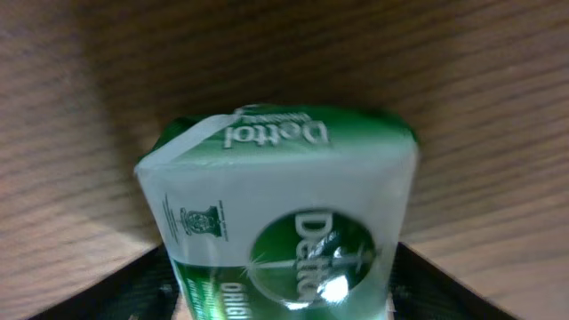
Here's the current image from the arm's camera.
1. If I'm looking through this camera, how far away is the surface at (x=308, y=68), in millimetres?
about 72 millimetres
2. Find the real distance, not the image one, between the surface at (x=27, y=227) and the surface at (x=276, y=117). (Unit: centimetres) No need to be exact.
about 9 centimetres
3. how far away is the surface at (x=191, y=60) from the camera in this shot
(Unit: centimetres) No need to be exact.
about 7 centimetres
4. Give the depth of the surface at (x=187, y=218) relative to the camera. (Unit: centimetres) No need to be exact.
about 6 centimetres
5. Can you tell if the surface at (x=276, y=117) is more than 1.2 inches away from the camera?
yes
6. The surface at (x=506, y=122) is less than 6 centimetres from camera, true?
no
